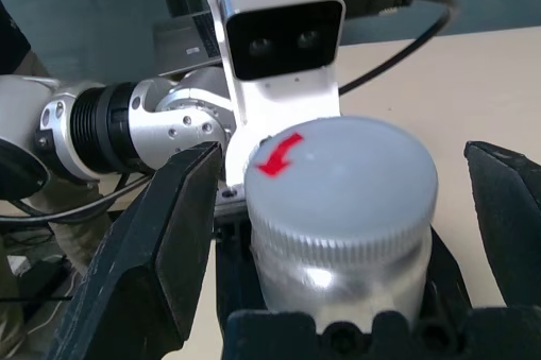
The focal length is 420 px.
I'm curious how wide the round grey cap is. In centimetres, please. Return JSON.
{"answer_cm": 5.1}
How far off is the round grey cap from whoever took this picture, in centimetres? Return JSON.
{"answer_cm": 10.9}
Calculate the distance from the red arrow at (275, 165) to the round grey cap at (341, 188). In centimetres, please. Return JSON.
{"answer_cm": 2.2}
